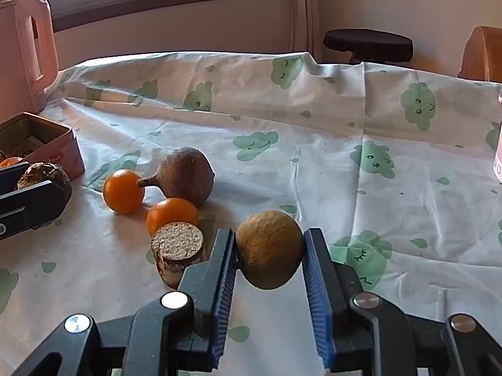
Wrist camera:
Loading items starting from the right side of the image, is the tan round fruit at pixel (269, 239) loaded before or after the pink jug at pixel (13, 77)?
before

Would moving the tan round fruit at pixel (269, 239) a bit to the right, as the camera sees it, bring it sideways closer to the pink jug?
no

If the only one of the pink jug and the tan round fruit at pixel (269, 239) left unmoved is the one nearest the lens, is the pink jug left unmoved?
no

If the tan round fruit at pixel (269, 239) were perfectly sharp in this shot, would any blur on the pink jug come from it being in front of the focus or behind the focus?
behind the focus

